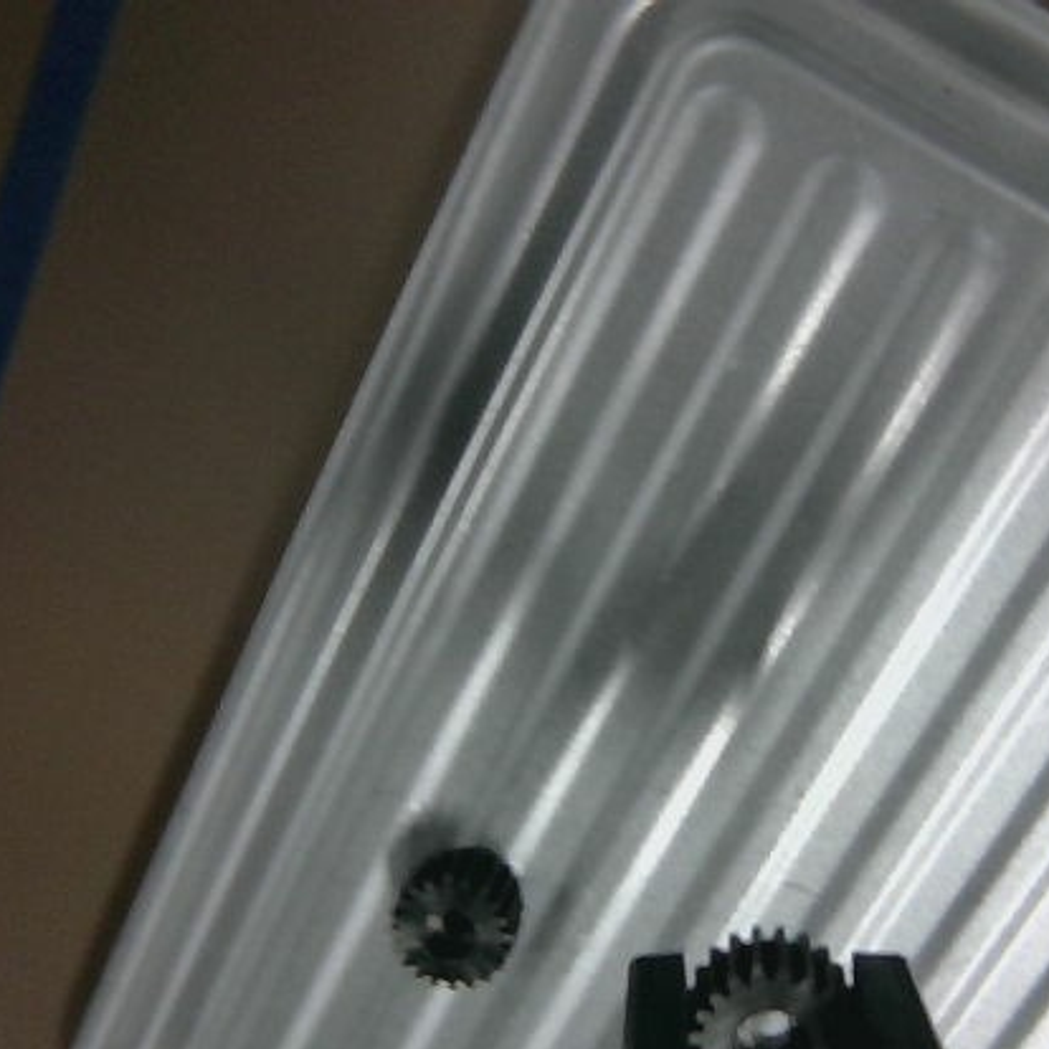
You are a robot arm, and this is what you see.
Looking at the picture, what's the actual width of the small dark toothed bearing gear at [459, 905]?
My estimate is 0.02 meters.
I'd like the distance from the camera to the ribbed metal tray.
0.19 meters.
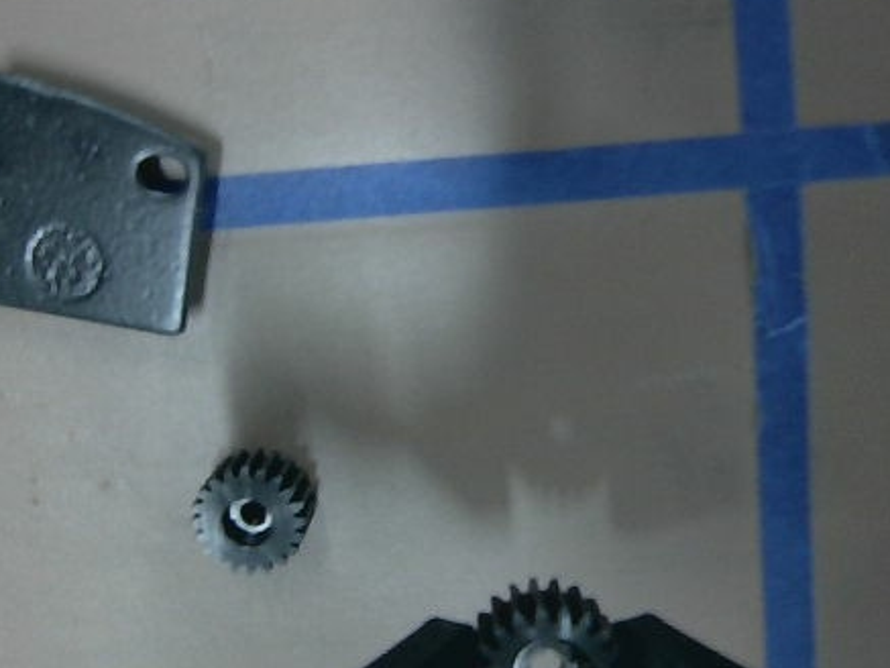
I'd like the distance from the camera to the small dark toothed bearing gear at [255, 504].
0.18 meters.
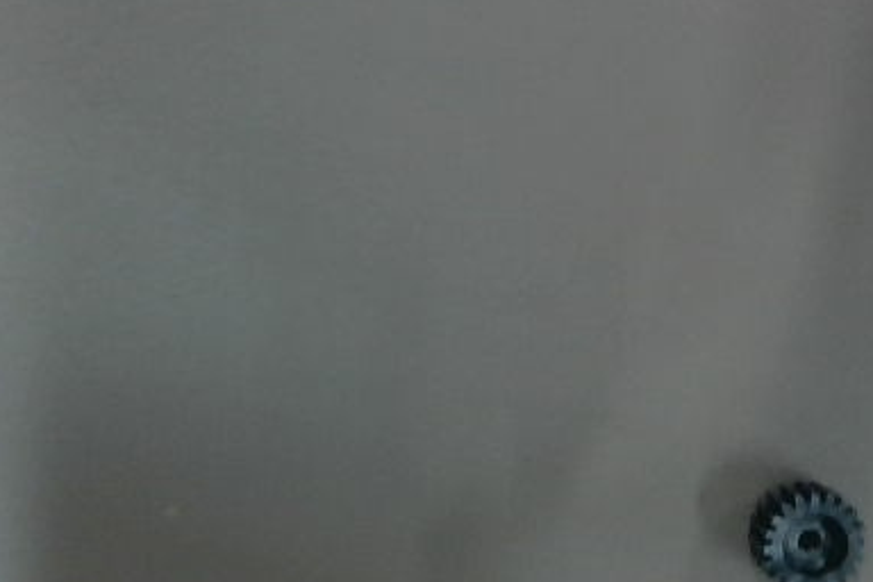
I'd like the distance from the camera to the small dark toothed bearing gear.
0.22 meters.
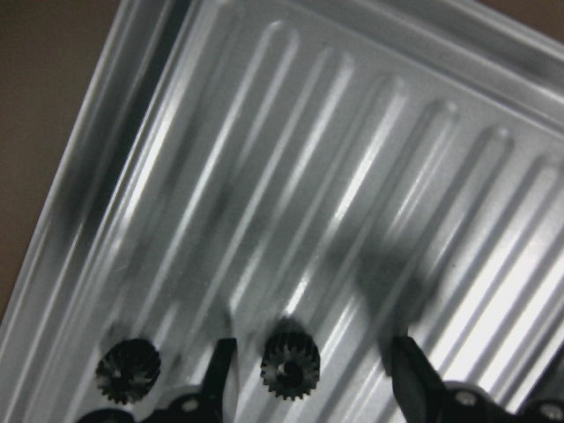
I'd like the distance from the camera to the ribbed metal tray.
0.14 meters.
